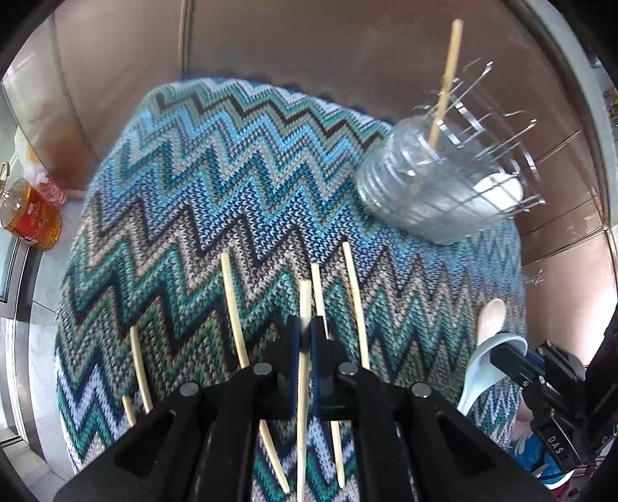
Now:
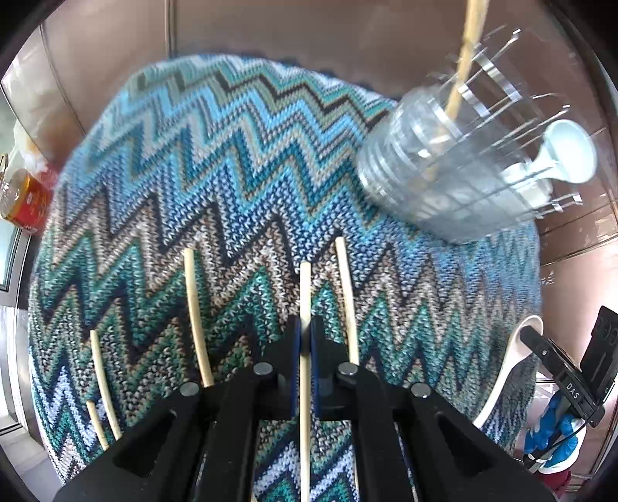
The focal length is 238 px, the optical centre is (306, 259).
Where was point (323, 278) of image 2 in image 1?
[334, 275]
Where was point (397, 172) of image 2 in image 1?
[390, 188]
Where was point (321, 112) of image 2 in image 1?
[324, 136]
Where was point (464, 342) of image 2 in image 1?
[452, 328]
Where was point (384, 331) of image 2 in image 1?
[385, 317]
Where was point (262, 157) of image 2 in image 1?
[279, 176]
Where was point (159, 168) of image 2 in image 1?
[190, 183]
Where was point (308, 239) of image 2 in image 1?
[321, 244]
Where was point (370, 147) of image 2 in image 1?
[368, 167]
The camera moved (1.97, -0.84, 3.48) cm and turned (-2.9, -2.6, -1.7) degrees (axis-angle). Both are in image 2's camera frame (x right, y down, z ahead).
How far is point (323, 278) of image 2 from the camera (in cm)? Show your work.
In image 1: (334, 275)
Lens distortion: small
With the camera's turn undone = (334, 275) rotated by (2.9, 2.6, 1.7) degrees = (345, 264)
Disparity in x = 345 - 323 = 22 px
Pixels from centre = 345 - 306 = 39 px
Depth = (focal length × move right - pixels from centre × move ahead) / disparity = (238 × 1.97 - 39 × 3.48) / 22 = (468.86 - 135.72) / 22 = 333.14 / 22 = 15.1 cm
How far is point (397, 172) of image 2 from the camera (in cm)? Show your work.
In image 1: (390, 188)
Lens distortion: too large to triangulate
Estimated depth ≈ 13.9 cm
